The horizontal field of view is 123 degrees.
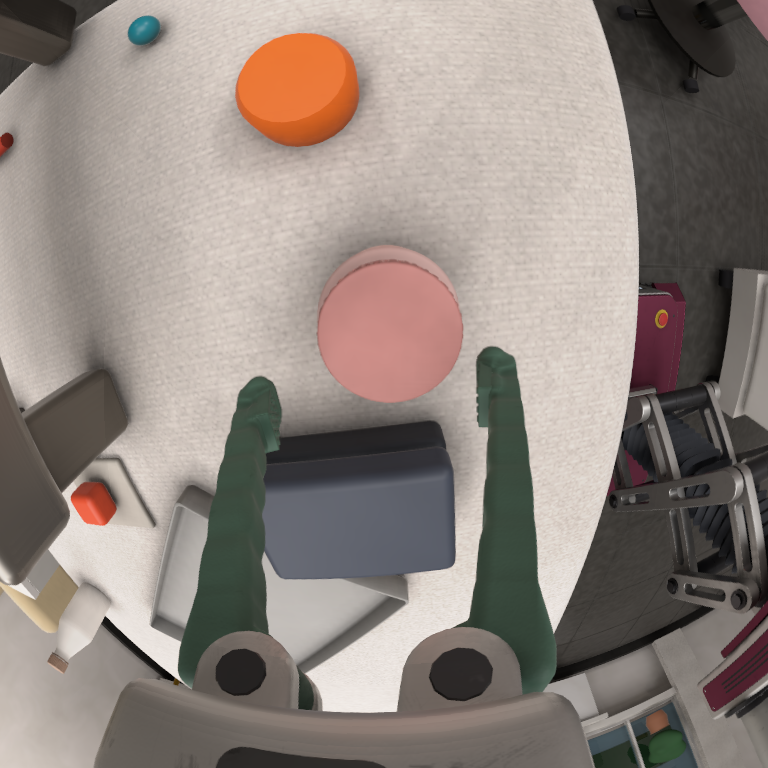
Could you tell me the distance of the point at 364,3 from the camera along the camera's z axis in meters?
0.139

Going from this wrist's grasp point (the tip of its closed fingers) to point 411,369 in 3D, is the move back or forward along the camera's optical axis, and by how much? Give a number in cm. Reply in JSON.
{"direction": "back", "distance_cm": 2.7}

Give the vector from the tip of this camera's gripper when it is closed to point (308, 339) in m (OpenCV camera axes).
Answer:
(-0.047, -0.029, 0.061)

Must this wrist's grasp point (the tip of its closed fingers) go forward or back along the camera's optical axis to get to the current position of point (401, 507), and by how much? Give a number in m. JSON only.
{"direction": "forward", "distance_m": 0.035}

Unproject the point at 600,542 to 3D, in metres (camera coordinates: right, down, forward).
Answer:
(1.043, 0.764, 1.383)

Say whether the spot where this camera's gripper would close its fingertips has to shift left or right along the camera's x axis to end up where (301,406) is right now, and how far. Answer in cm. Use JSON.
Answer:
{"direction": "left", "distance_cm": 5.6}

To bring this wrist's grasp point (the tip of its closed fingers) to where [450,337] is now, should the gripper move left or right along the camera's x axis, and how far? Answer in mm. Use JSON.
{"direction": "right", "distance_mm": 31}

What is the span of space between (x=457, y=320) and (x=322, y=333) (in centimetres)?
5.4

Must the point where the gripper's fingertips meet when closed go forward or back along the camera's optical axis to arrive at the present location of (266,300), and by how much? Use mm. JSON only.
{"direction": "forward", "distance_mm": 50}

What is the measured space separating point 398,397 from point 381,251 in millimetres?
66

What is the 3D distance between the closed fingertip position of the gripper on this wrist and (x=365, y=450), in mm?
73

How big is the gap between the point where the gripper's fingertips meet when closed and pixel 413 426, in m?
0.083

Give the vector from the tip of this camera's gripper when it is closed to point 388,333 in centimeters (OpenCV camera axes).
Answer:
(0.6, -2.0, -3.3)

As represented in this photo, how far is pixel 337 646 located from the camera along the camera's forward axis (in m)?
0.368

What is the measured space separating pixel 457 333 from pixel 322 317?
5.4 centimetres

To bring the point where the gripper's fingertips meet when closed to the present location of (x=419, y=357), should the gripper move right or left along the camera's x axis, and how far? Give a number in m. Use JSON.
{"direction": "right", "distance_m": 0.018}

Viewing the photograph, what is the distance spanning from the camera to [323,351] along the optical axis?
143mm

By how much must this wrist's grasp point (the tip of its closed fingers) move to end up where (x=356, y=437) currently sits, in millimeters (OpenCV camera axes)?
(-15, 37, 70)

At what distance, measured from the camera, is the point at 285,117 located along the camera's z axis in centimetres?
14.6

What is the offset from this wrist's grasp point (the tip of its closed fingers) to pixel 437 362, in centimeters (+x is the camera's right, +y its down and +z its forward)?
(2.6, -0.9, -2.8)
